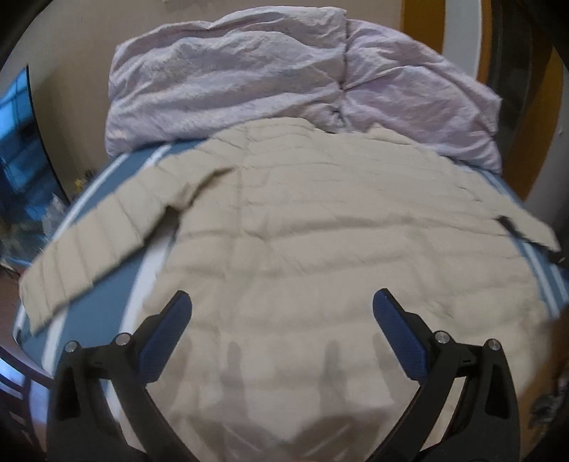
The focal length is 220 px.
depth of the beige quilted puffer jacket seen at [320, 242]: 0.211 m
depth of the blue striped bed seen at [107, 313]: 0.167 m
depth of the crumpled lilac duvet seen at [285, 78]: 0.398 m
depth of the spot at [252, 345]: 0.148 m
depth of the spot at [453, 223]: 0.233 m
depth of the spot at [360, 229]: 0.218 m
